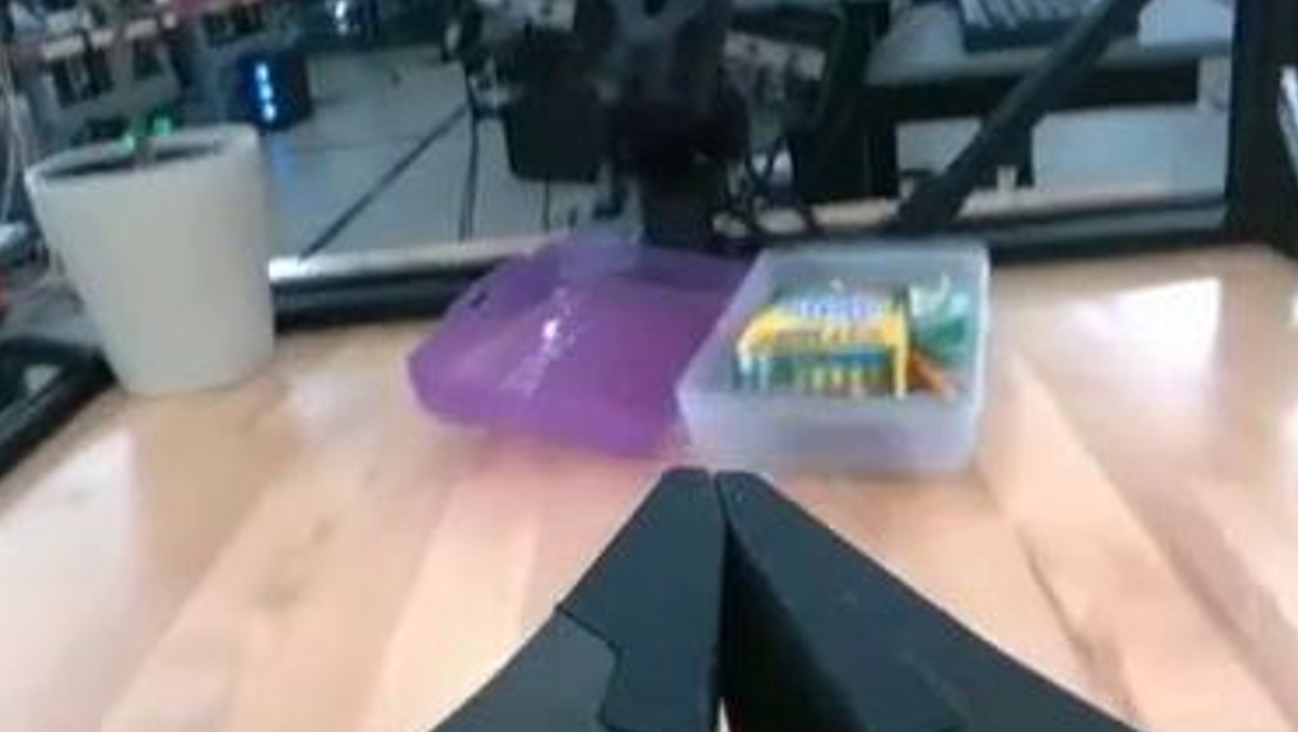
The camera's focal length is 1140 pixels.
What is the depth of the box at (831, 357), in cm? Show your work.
Physical size ≈ 13.5 cm
Edges: (697, 357), (984, 357)
Size in the image = 984 - 697 = 287 px
Depth = focal length × physical size / size in the image = 1140 × 13.5 / 287 = 53.6 cm
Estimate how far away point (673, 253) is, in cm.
69.7
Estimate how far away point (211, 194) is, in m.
0.65
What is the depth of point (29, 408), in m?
0.65
